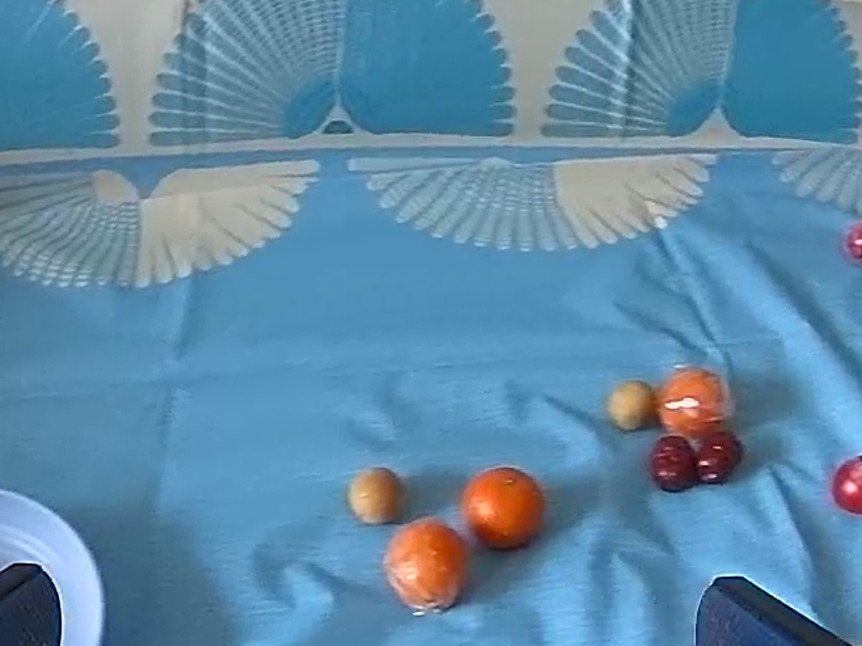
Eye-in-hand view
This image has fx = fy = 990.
If a tool sweeps the orange near 501,509 rightward in the camera image, does the orange near 501,509 get closer to the red fruit near 675,473?
=> yes
To have a horizontal scan of the image reach the red fruit near 675,473 before the orange near 501,509, should it begin at the left or right edge?
=> right
